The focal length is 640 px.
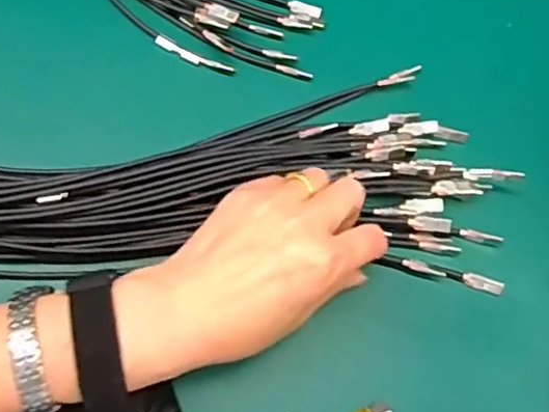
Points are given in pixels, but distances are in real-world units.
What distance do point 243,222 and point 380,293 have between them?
0.409 feet

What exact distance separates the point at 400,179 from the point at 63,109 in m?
0.324

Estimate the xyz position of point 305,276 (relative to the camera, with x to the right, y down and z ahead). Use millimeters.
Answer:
(14, 31, 314)

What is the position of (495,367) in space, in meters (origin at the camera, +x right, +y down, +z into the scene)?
(0.129, 0.091, 0.412)

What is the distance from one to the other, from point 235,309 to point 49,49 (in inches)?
13.34

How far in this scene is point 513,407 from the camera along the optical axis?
0.407 meters

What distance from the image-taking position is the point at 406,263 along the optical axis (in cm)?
38.8

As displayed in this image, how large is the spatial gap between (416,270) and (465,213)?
0.184ft

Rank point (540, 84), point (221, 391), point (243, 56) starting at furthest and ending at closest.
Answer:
point (540, 84) > point (243, 56) > point (221, 391)

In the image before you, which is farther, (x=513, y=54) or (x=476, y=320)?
(x=513, y=54)

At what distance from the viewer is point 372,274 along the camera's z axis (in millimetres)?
412

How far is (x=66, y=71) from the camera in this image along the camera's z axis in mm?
547

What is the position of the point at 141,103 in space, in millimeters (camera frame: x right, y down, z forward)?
(-124, -96, 575)

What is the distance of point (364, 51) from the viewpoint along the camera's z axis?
0.450 metres

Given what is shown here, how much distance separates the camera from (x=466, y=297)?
41.4 centimetres

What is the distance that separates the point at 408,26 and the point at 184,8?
16.5cm

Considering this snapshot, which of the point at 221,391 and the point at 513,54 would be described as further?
the point at 513,54

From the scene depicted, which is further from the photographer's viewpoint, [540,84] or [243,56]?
[540,84]

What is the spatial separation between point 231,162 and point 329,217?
0.271ft

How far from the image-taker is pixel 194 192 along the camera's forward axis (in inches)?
14.88

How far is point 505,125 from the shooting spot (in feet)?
1.443

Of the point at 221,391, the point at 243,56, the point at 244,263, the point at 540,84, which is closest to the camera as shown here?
the point at 244,263

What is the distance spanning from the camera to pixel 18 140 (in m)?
0.556
